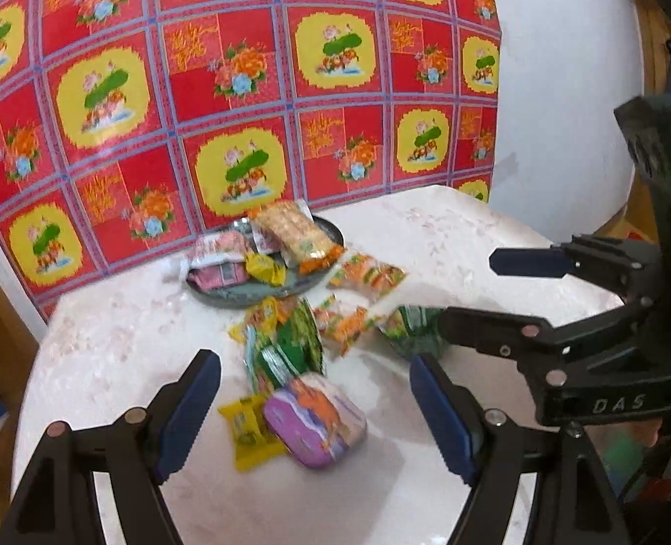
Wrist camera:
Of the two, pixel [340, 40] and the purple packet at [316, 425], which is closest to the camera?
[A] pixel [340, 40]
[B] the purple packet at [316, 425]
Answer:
[B]
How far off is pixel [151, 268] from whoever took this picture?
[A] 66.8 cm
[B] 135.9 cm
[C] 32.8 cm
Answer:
[C]
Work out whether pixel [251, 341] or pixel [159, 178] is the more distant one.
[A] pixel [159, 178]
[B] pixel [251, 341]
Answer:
[A]
